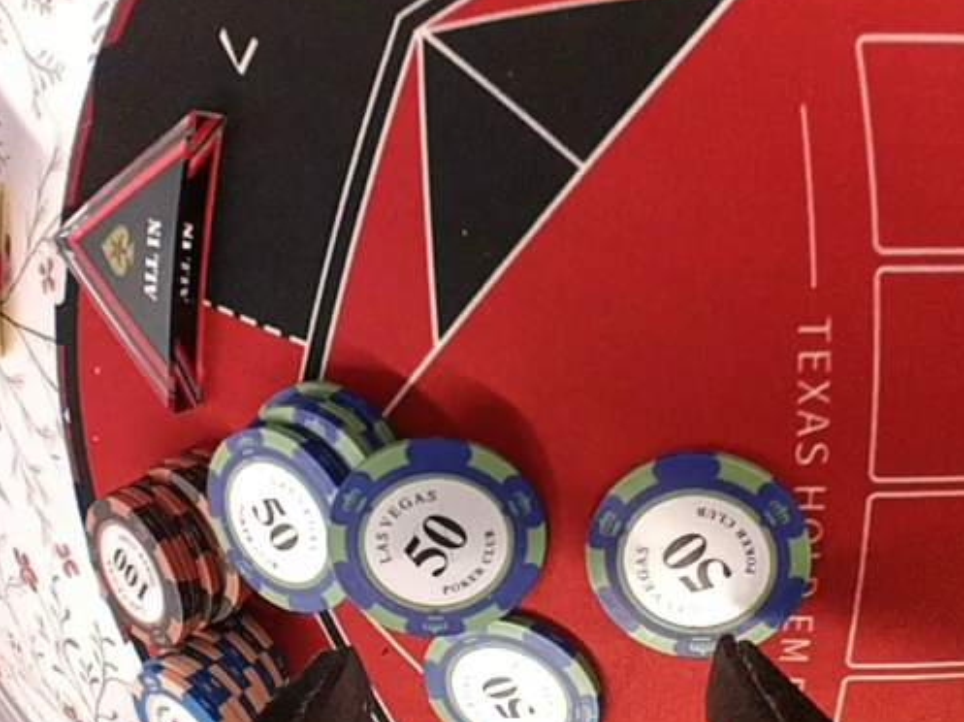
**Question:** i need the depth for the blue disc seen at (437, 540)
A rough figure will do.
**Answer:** Estimated at 11 centimetres.

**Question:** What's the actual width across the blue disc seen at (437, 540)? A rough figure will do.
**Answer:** Best guess: 4 centimetres.

